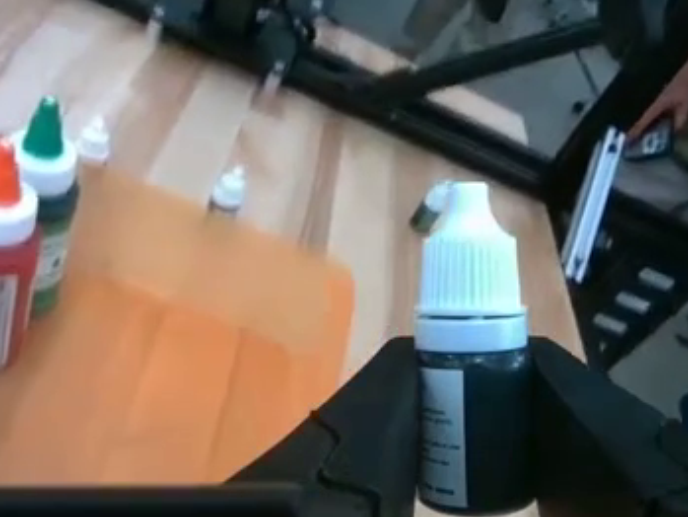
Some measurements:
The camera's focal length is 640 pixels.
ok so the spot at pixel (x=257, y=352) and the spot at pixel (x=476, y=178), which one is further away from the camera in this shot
The spot at pixel (x=476, y=178)

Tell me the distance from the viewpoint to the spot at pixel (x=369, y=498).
Approx. 6.1 centimeters

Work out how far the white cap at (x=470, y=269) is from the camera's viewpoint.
Approx. 9.3 centimeters

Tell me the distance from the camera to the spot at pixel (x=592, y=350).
Approx. 52.5 centimeters

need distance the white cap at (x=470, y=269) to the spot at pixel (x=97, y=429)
Approx. 26.9 centimeters

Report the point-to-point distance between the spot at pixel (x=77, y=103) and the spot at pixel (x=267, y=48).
Approx. 18.3 centimeters

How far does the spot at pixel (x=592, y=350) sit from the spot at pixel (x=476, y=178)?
Approx. 21.7 centimeters

